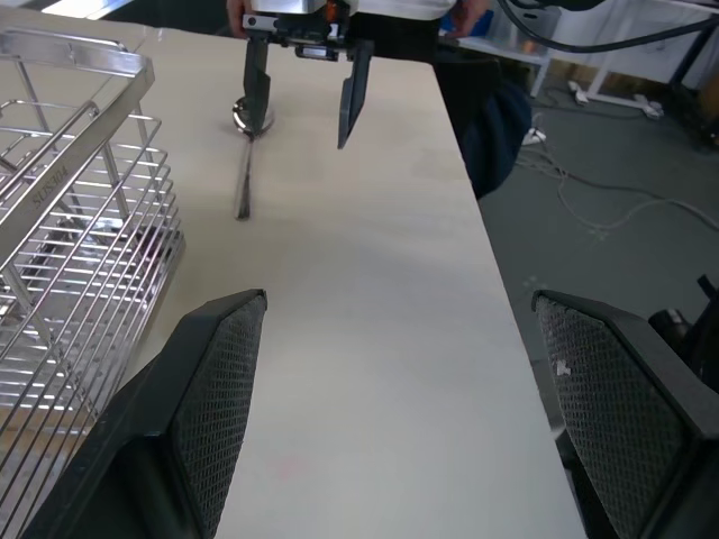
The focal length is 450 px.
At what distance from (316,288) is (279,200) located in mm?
100

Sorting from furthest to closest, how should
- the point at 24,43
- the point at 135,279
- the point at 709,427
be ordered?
the point at 135,279 > the point at 24,43 > the point at 709,427

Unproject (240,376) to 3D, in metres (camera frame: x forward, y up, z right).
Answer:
(0.085, -0.020, -0.022)

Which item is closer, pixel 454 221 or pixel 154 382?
pixel 154 382

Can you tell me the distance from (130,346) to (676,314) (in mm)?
595

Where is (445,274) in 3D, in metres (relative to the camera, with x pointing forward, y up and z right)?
(0.341, -0.002, 0.068)

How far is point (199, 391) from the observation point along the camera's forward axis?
2.59 inches

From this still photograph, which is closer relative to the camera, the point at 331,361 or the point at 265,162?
the point at 331,361

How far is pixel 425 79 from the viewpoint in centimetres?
61.5

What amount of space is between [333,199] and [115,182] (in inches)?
7.60

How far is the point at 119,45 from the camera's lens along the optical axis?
21.7 centimetres

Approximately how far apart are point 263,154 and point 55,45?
0.207 metres

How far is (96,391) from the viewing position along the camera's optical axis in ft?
0.765

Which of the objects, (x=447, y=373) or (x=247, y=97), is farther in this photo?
(x=247, y=97)

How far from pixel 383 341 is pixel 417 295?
50mm

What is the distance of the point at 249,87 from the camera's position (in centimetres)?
35.3

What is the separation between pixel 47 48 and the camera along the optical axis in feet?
0.711

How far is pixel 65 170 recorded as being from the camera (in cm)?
16.4

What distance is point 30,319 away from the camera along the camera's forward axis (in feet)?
0.517

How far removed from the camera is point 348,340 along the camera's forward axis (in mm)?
284

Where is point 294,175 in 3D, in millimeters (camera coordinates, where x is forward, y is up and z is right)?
(398, 86, -56)

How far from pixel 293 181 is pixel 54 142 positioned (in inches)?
8.55

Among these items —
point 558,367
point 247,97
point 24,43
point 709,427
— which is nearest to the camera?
point 709,427
